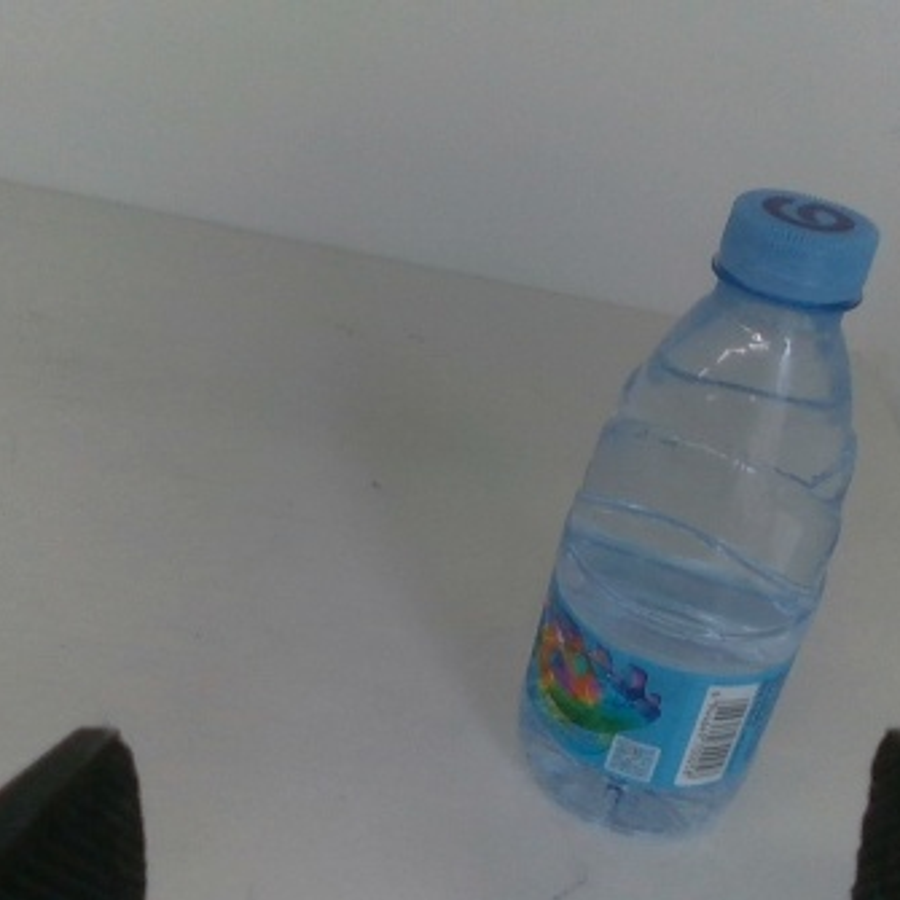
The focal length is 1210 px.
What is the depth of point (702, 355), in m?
0.258
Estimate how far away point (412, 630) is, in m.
0.376
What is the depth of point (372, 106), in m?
0.588
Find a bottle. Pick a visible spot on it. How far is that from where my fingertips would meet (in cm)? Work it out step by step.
Where the fingertips would meet: pixel (513, 804), depth ≈ 11.9 cm
Bottle: pixel (699, 538), depth ≈ 26.6 cm
Ahead = object depth - fingertip depth = 26.6 - 11.9 = 14.7 cm
Right of the fingertips ≈ 4.9 cm
Down from the fingertips ≈ -1.9 cm
Straight-line distance = sqrt(ahead^2 + right^2 + down^2) = sqrt(14.7^2 + 4.9^2 + (-1.9)^2) = 15.6 cm
